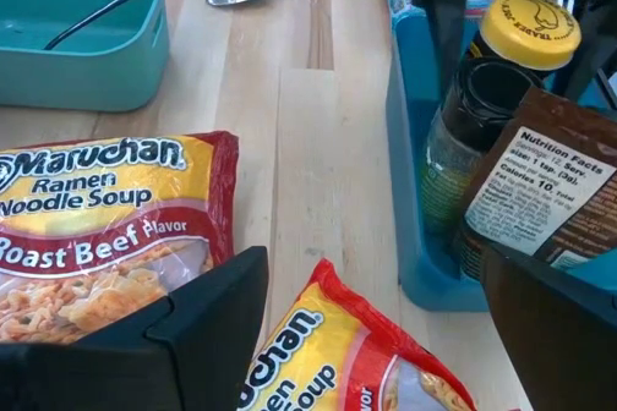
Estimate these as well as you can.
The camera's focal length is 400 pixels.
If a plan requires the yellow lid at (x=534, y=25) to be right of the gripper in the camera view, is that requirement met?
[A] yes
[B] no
A

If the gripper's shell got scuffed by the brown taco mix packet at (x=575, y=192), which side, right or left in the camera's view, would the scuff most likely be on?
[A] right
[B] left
A

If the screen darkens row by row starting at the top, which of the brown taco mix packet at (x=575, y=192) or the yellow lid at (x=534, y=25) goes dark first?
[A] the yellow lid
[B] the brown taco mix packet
A

